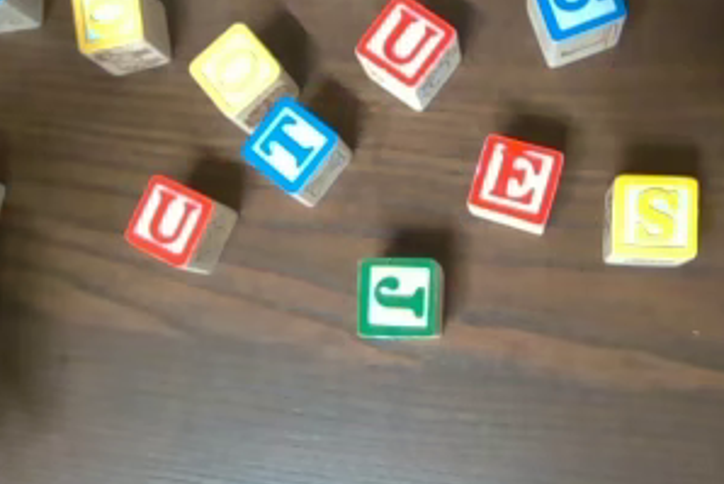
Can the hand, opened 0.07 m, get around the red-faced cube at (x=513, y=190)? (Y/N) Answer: Y.
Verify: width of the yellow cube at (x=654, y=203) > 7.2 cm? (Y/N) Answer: N.
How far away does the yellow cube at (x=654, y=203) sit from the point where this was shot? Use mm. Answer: 288 mm.
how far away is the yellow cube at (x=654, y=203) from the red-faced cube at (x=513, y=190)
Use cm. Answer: 5.1 cm.
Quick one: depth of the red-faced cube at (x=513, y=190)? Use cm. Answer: 29.7 cm.
